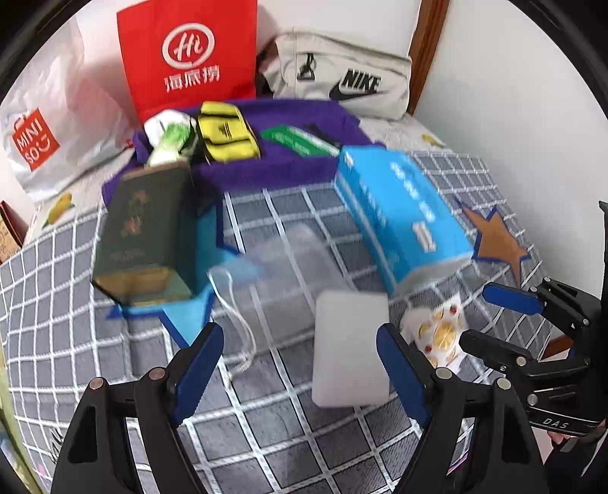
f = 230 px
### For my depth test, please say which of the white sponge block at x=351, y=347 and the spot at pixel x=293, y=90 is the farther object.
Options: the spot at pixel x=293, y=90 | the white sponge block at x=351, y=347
the spot at pixel x=293, y=90

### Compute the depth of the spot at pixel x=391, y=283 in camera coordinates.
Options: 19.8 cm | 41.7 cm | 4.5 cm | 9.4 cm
19.8 cm

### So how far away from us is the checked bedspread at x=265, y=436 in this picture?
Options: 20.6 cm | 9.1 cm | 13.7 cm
13.7 cm

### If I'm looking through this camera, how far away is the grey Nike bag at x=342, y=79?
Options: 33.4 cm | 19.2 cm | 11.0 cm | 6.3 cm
33.4 cm

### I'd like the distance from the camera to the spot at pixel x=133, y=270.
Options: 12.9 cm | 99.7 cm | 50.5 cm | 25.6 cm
12.9 cm

